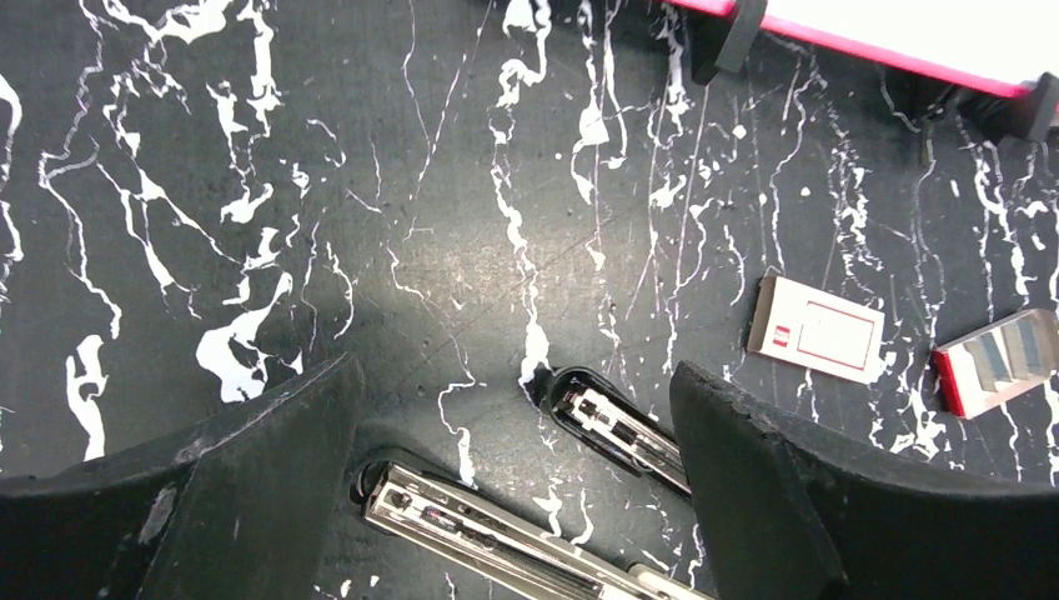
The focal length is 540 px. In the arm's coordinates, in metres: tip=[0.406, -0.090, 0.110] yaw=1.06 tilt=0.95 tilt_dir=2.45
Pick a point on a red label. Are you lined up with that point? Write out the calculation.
Red label: at (781, 336)
Where the gripper would land, going straight down: (461, 356)
Gap right in the picture ≈ 0.156 m
Gap up in the picture ≈ 0.008 m
Picture right, in the arm's axes = (cos(yaw), sin(yaw)) = (cos(1.06), sin(1.06)) = (0.489, 0.872)
Picture up, in the arm's axes = (-sin(yaw), cos(yaw)) = (-0.872, 0.489)
Move = gap right × picture right + gap up × picture up = 0.156 × (0.489, 0.872) + 0.008 × (-0.872, 0.489) = (0.069, 0.140) m
Target = tip + move = (0.406, -0.090) + (0.069, 0.140) = (0.475, 0.050) m
Length of the move = √(0.069² + 0.140²) = 0.156 m
Lined up (within 0.02 m)? 0.156 ≥ 0.02, so no
